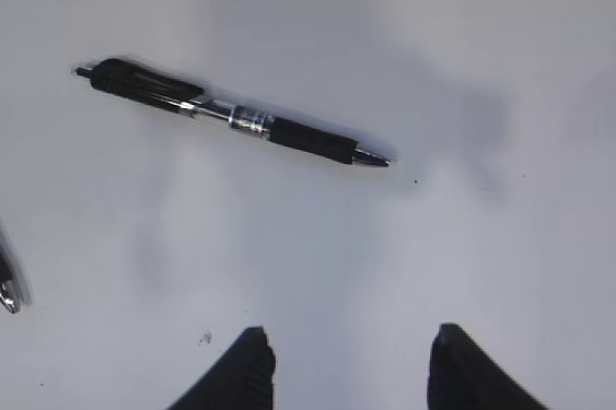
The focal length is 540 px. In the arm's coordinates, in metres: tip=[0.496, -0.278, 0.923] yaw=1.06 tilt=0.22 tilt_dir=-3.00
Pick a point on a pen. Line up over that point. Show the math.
Pen: pixel (117, 77)
Spot straight below the gripper: (380, 213)
Error right in the picture ≈ -0.119 m
Error up in the picture ≈ 0.061 m
Picture right, in the arm's axes = (cos(yaw), sin(yaw)) = (cos(1.06), sin(1.06)) = (0.489, 0.872)
Picture up, in the arm's axes = (-sin(yaw), cos(yaw)) = (-0.872, 0.489)
Move = error right * picture right + error up * picture up = -0.119 * (0.489, 0.872) + 0.061 * (-0.872, 0.489) = (-0.111, -0.074) m
New position = tip + move = (0.496, -0.278) + (-0.111, -0.074) = (0.385, -0.352) m
Distance to move = sqrt((-0.111)^2 + (-0.074)^2) = 0.133 m
Lined up already (within 0.02 m)? 0.133 >= 0.02, so no
